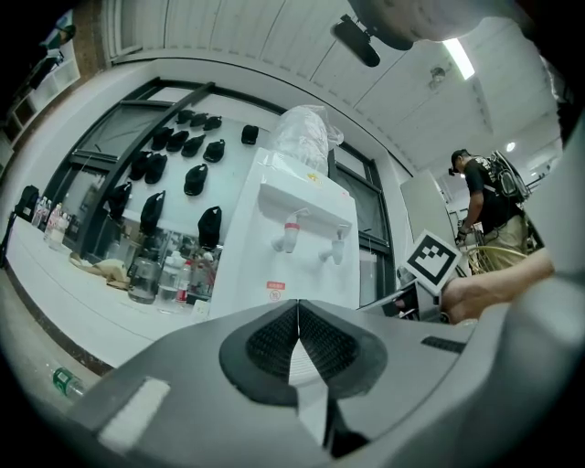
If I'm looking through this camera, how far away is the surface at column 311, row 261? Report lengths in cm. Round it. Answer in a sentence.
The image puts the surface at column 311, row 261 at a depth of 28 cm.
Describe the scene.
A gripper faces a white water dispenser in a bright room, with rows of black caps hanging behind it and bottles along a white ledge. On the right, a person wearing a cap and a backpack stands in the background, and someone's arm is visible nearer the camera.
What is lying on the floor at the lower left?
It is a green-labelled clear plastic bottle.
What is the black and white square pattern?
A fiducial marker
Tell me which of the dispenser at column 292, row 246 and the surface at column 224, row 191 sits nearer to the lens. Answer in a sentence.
Of the two, the dispenser at column 292, row 246 and the surface at column 224, row 191, the one nearest the camera is the dispenser at column 292, row 246.
